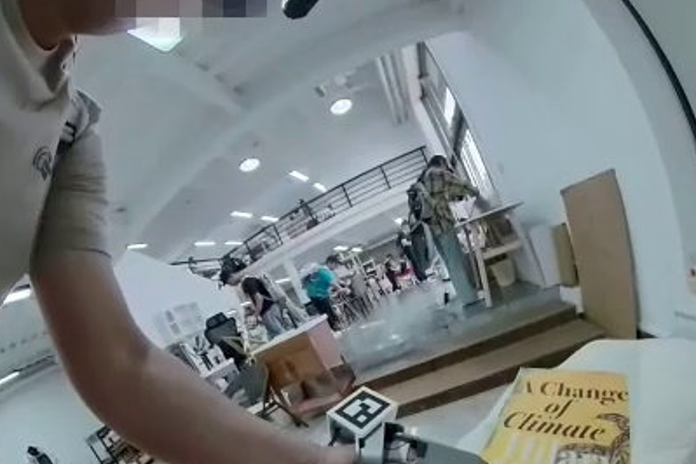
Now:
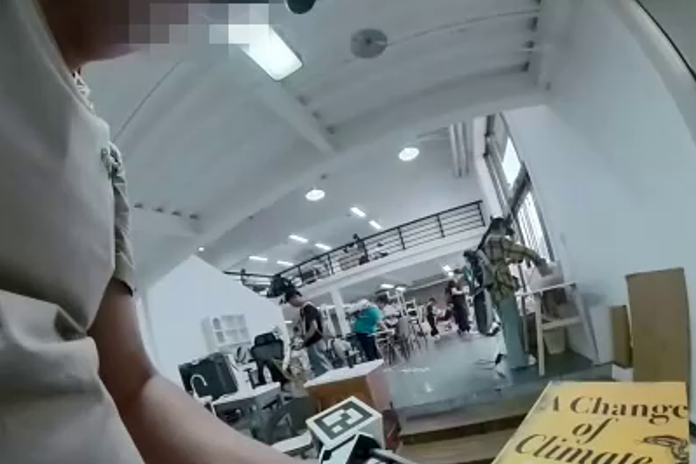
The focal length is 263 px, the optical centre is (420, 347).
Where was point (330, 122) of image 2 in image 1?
[236, 83]
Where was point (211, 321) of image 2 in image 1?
[164, 315]
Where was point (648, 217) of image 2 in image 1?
[574, 124]
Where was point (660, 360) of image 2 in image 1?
[605, 270]
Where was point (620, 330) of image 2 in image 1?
[563, 250]
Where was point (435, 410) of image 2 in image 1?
[387, 357]
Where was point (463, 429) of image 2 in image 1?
[414, 370]
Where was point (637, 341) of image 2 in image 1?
[581, 258]
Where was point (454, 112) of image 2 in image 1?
[366, 51]
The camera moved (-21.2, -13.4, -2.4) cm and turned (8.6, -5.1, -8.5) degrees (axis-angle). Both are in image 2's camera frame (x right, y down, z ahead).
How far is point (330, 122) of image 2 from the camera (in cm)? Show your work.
Same point in image 1: (236, 83)
Lens distortion: too large to triangulate
Estimated depth: about 152.6 cm
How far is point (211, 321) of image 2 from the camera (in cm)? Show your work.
Same point in image 1: (164, 315)
Lens distortion: too large to triangulate
Estimated depth: about 318.3 cm
